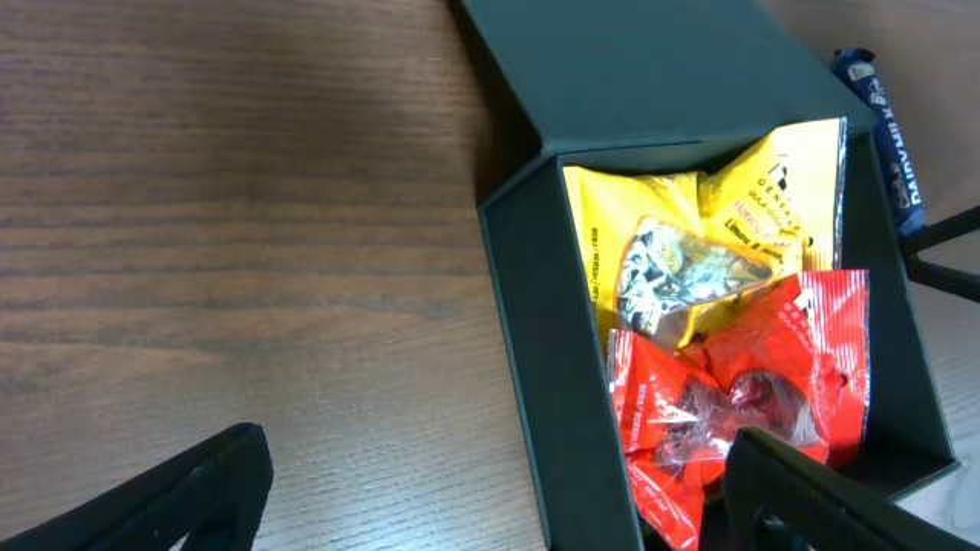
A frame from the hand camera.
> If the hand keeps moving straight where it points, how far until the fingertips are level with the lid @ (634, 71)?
18.0 centimetres
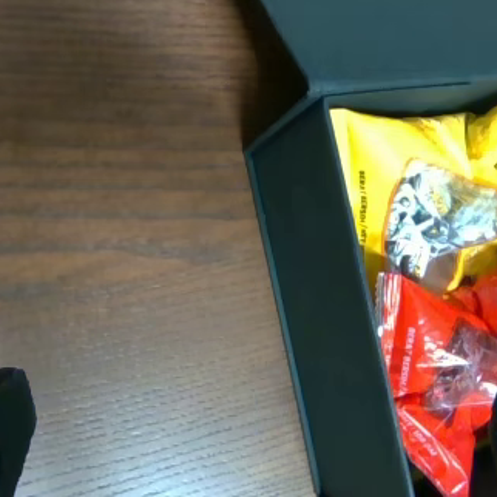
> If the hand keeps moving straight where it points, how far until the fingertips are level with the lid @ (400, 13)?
17.8 centimetres
